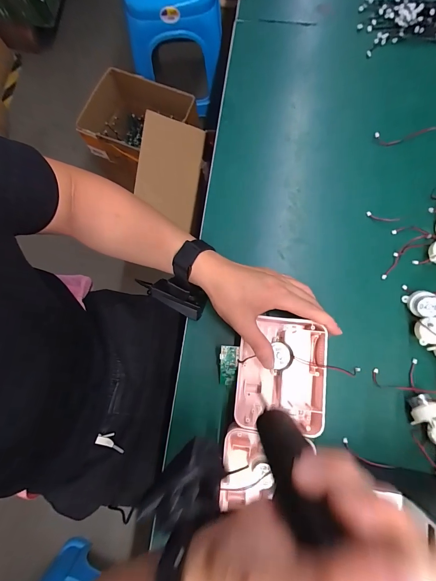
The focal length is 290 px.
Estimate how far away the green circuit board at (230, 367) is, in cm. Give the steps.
Opposite edges: (230, 345), (227, 385)
Physical span ≈ 4.9 cm
Apparent span = sqrt((230 - 227)^2 + (385 - 345)^2) = 40 px
Depth = focal length * physical span / apparent span = 290 * 4.9 / 40 = 35.5 cm
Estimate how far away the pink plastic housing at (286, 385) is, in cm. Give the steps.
Opposite edges: (305, 319), (305, 436)
Physical span ≈ 14.1 cm
Apparent span = 436 - 319 = 117 px
Depth = focal length * physical span / apparent span = 290 * 14.1 / 117 = 34.9 cm
